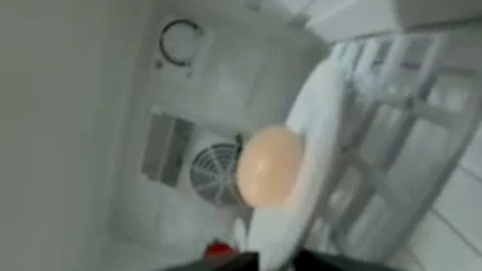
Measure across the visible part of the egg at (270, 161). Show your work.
Actual size ≈ 5.4 cm
Endpoints: (255, 207), (282, 125)
Size in the image = √((282 - 255)² + (207 - 125)²) = 86 px
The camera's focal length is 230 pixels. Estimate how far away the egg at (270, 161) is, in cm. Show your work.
Depth = focal length · actual size / size in the image = 230 · 5.4 / 86 = 14.4 cm
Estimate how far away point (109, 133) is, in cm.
21.2
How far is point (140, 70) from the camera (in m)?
0.216
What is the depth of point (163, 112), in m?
0.234
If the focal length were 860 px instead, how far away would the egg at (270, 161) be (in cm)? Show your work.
Depth = focal length · actual size / size in the image = 860 · 5.4 / 86 = 54.0 cm
